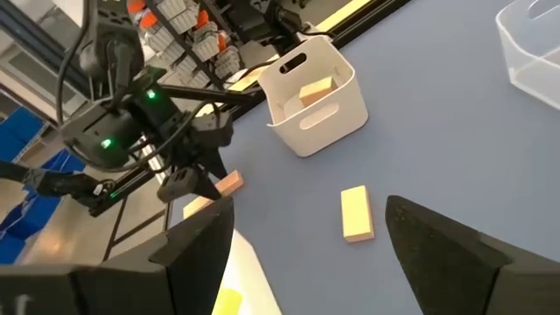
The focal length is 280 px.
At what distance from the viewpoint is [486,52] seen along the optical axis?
369mm

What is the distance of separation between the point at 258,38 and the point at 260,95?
0.118 meters

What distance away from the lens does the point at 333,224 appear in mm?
333

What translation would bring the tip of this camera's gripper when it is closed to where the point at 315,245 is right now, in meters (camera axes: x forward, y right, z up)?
(0.220, 0.029, -0.082)

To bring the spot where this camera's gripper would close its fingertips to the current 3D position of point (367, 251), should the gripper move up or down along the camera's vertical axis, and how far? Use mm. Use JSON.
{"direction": "down", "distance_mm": 77}

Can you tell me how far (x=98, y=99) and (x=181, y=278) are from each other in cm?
36.8

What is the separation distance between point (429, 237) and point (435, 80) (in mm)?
375

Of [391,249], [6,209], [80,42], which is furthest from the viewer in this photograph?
[6,209]

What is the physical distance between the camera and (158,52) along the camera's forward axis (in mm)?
2336

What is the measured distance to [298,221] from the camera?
36.4 cm

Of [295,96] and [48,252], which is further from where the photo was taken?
[48,252]

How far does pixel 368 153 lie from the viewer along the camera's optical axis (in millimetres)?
371

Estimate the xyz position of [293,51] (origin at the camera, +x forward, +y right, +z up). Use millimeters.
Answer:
(503, 22, 191)

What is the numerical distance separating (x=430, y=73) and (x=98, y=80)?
43.9 cm

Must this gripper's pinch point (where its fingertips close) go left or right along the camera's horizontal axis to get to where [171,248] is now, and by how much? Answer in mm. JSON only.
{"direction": "left", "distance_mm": 36}

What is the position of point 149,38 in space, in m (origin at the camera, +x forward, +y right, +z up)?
(2.240, -1.051, 0.961)

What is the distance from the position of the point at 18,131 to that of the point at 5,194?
671mm

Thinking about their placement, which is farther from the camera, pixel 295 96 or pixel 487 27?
pixel 295 96

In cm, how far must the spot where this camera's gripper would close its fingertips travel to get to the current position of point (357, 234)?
20.6

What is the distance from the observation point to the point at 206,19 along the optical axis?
8.336 feet

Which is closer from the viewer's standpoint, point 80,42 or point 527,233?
point 527,233

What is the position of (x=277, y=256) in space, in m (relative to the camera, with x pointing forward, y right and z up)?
(0.348, -0.004, -0.121)

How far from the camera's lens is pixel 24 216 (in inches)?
85.58

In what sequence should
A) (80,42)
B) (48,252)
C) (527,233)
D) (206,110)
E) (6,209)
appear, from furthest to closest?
(6,209), (48,252), (206,110), (80,42), (527,233)

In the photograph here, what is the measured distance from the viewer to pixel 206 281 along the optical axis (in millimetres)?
79

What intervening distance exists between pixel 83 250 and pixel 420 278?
284.2cm

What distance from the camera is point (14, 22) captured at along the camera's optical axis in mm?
436
